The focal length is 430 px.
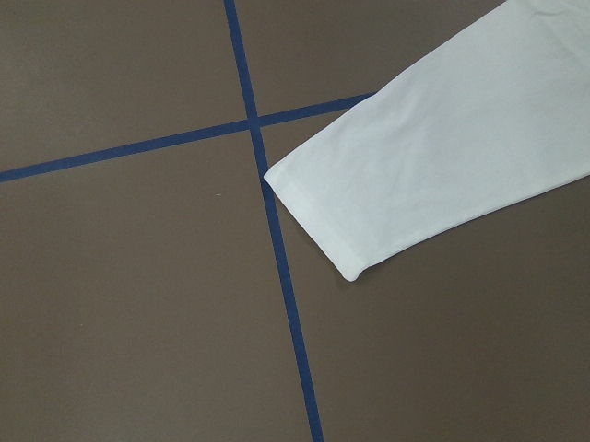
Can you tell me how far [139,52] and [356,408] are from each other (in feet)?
1.277

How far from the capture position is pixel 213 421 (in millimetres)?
387

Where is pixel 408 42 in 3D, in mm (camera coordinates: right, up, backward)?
(106, 170, -402)

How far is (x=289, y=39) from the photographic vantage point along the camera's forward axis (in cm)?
40.6

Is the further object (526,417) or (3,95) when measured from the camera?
(3,95)

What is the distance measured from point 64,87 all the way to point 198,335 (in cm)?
26.9

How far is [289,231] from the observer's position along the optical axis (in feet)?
1.310

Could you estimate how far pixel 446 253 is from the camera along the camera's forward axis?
0.392m

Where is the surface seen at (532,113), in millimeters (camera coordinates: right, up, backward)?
(218, 101, -394)

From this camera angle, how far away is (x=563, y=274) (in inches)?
15.18

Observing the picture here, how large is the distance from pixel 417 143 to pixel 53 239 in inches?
13.98

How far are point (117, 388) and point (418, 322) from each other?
0.927 ft

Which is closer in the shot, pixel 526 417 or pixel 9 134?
pixel 526 417

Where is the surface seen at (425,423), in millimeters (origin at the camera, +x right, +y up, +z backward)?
(116, -178, -381)

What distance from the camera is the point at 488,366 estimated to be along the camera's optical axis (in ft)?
1.259

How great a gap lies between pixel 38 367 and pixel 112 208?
164 millimetres

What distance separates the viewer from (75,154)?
16.06 inches

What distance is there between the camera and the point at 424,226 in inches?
15.47

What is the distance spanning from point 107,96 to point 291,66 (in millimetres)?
178

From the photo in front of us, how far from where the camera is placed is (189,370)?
39.4 cm
